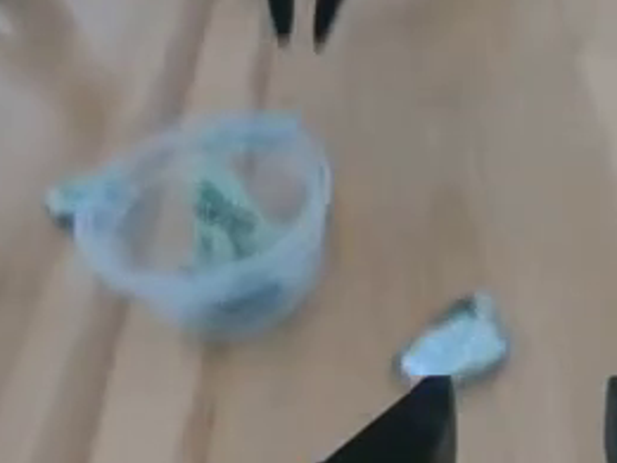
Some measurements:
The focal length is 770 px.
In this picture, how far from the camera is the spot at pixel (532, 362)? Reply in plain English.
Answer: From the lens, the spot at pixel (532, 362) is about 0.301 metres away.
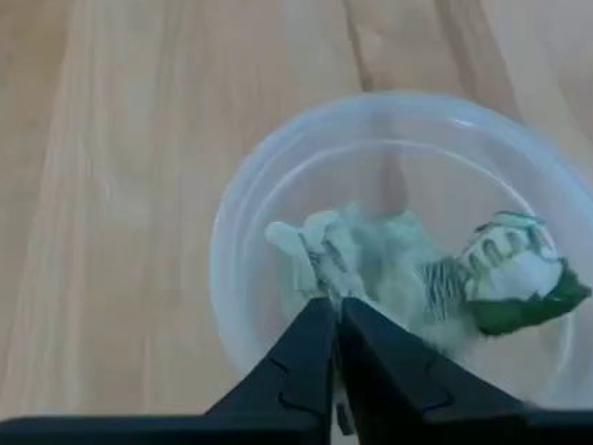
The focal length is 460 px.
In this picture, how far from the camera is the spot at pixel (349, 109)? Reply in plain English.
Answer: From the lens, the spot at pixel (349, 109) is about 0.193 metres away.
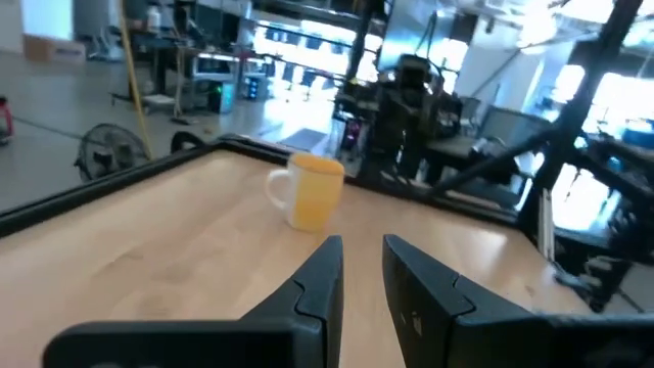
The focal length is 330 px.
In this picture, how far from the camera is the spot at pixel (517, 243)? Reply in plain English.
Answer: From the lens, the spot at pixel (517, 243) is about 0.658 metres away.
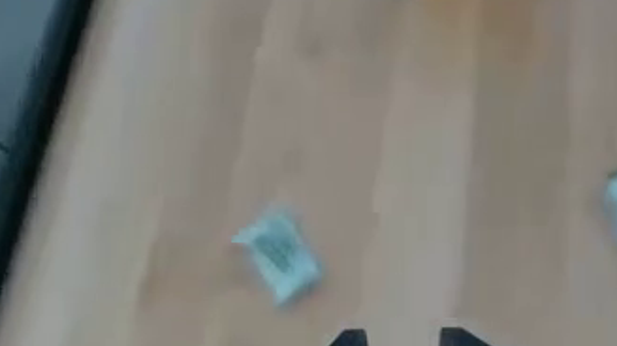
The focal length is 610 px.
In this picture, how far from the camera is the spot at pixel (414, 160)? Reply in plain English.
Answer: From the lens, the spot at pixel (414, 160) is about 0.318 metres away.
